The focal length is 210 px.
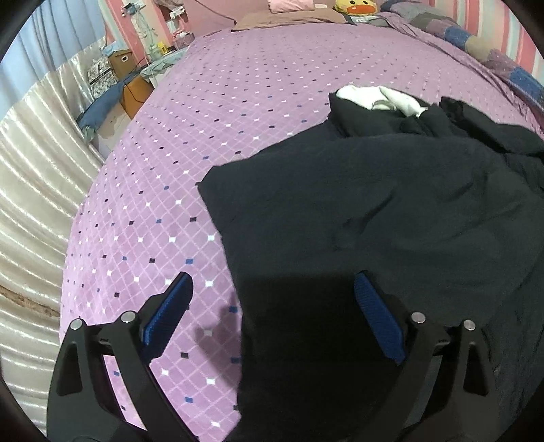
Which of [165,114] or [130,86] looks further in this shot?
[130,86]

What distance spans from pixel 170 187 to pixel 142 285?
0.460ft

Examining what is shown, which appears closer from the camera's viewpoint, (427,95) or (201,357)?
(201,357)

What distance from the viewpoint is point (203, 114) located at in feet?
1.21

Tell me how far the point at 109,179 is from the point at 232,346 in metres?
0.39

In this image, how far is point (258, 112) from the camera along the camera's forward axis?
1.113 feet

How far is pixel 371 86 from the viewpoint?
0.37m

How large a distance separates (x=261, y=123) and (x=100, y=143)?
1.39 metres

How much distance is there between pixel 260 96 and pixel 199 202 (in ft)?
0.88

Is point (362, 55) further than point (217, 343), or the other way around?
point (362, 55)

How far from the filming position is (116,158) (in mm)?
366

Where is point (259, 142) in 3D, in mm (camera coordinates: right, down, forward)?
(-17, -111, 294)

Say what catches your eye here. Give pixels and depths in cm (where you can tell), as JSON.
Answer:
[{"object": "purple bedspread", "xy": [203, 135], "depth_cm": 32.8}, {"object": "pale curtain", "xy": [34, 176]}, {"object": "dark garment", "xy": [390, 218]}]

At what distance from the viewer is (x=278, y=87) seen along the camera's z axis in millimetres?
388

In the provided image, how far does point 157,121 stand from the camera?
1.316ft

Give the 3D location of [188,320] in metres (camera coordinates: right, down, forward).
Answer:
(-0.081, 0.100, 0.176)

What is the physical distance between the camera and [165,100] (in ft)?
1.58

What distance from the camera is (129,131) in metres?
0.42
